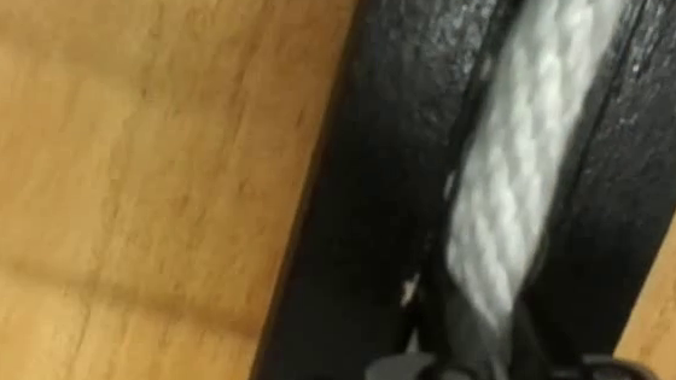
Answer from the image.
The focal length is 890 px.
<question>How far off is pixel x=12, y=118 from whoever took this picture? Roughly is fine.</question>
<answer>roughly 8 inches</answer>
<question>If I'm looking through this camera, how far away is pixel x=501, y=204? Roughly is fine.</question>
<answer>roughly 6 inches</answer>
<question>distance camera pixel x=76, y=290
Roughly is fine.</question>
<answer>roughly 9 inches</answer>
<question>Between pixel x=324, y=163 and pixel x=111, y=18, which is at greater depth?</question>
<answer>pixel x=111, y=18</answer>
